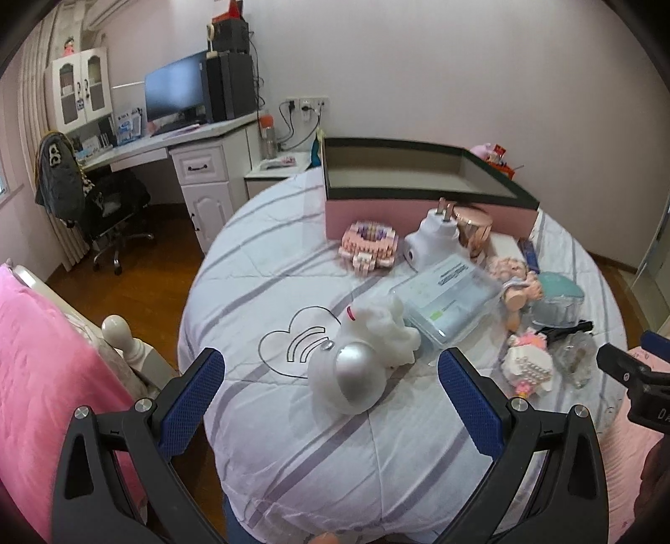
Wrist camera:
depth of the pink box located at [419, 180] around 40.1 cm
Give the depth of the bed located at [293, 440] relative to the camera. around 12.8 cm
What depth would a depth sensor at the camera report for the surface at [300, 100]? around 121.7 cm
Which is closest to the camera between the surface at [425, 128] and the surface at [208, 160]? the surface at [208, 160]
